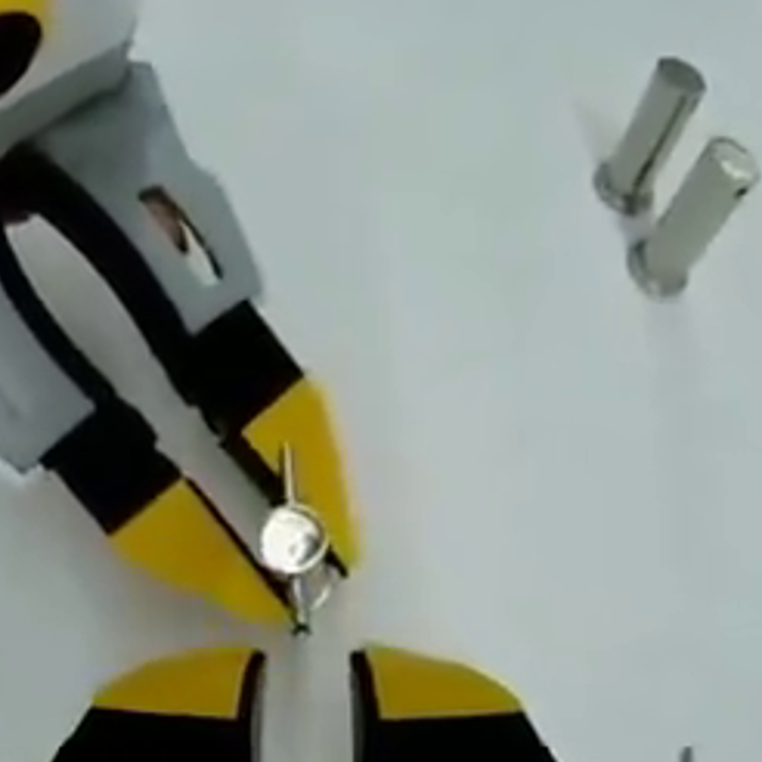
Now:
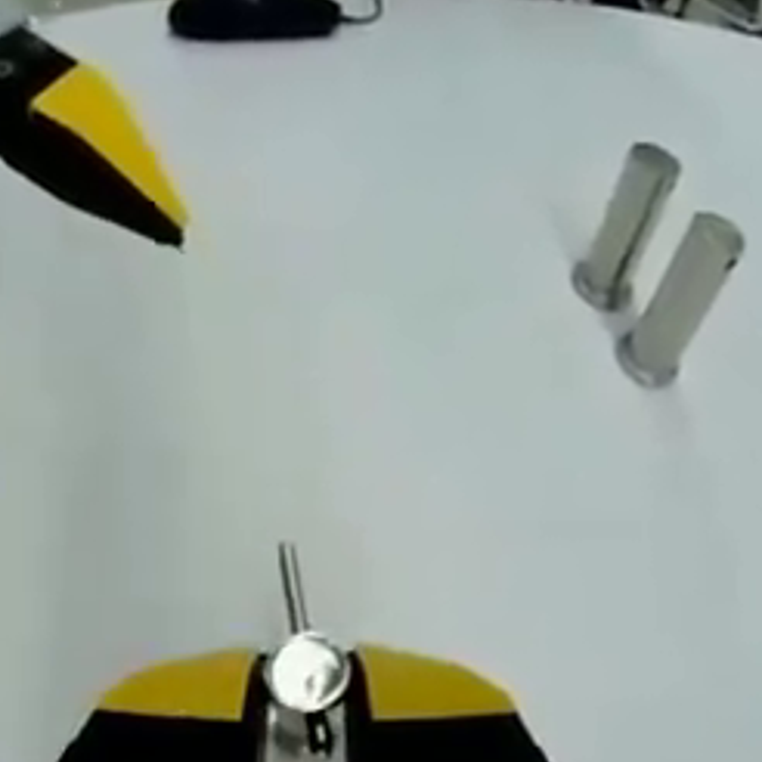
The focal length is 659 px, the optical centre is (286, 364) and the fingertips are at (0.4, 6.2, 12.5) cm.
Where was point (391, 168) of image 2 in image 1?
[426, 55]
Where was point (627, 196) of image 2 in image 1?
[650, 109]
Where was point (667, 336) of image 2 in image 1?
[676, 251]
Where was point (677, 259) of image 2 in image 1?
[690, 180]
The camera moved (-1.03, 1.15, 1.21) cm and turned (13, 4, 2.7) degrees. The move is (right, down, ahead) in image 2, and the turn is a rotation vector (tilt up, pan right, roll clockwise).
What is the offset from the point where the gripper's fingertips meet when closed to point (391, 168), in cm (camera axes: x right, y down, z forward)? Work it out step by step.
Same point in image 1: (426, 55)
Lens distortion: too large to triangulate
Depth by eye ≈ 28.7 cm
Right of the camera ≈ 4.8 cm
Down from the camera ≈ -8.9 cm
From the fingertips = (right, down, depth) - fingertips = (4.8, -8.9, 28.7) - (0.4, 6.2, 12.5) = (4.4, -15.1, 16.2) cm
If I closed now, would that point be between the fingertips? no
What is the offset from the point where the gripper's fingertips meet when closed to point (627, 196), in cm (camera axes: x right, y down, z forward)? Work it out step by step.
Same point in image 1: (650, 109)
Lens distortion: too large to triangulate
Depth by eye ≈ 20.2 cm
Right of the camera ≈ 11.8 cm
Down from the camera ≈ -5.8 cm
From the fingertips = (right, down, depth) - fingertips = (11.8, -5.8, 20.2) - (0.4, 6.2, 12.5) = (11.4, -12.0, 7.7) cm
If I closed now, would that point be between the fingertips? no
